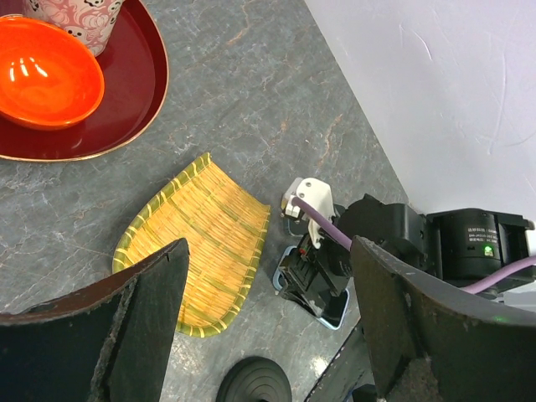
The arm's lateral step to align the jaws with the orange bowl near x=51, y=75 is 23.1 centimeters to the left.
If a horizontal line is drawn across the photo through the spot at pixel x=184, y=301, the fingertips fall above it.
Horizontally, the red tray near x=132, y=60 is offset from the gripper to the left.
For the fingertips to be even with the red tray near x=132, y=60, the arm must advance 34.3 centimeters.
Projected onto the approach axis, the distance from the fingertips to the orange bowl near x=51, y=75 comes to 24.0 centimeters.
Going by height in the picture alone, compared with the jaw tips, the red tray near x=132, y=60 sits higher.
